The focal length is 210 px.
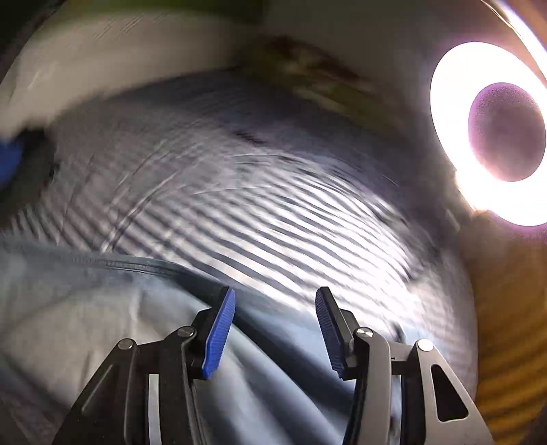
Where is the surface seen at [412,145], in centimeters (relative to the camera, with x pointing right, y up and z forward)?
(69.3, 44.3, 81.9)

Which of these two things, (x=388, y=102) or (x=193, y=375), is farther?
(x=388, y=102)

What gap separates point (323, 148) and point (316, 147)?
2.4 cm

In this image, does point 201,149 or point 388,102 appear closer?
point 201,149

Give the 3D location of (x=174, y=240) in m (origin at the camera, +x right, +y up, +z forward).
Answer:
(-0.135, -0.008, 0.267)

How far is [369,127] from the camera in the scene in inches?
34.45

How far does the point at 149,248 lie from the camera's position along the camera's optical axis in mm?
251

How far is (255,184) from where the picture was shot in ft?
1.20

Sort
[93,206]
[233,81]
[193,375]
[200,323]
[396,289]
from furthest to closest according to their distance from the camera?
[233,81] → [396,289] → [93,206] → [200,323] → [193,375]

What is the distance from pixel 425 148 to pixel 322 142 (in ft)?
2.18

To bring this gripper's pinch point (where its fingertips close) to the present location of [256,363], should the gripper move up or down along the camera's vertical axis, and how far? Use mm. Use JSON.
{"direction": "down", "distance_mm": 89}

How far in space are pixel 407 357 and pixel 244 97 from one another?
33.12 inches

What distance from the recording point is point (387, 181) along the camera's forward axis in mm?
550

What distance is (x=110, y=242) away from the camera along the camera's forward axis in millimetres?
235

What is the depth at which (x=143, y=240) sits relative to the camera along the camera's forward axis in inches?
9.98

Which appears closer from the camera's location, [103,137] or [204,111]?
[103,137]

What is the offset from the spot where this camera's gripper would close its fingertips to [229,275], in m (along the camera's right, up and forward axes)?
(-0.053, -0.012, 0.115)

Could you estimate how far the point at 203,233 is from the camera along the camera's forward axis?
0.28m

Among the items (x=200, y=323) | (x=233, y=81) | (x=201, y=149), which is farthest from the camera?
(x=233, y=81)

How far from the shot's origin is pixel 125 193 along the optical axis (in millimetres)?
276

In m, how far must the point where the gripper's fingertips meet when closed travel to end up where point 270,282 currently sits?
0.12

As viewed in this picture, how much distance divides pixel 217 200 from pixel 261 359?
24.2 centimetres

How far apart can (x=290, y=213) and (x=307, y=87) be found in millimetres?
846

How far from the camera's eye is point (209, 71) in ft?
2.88

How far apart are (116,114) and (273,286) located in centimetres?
60.6

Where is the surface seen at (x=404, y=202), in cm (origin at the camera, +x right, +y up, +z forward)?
(37.0, 9.0, 50.7)

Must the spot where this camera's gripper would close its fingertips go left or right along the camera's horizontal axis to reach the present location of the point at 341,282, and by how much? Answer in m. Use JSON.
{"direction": "right", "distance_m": 0.096}
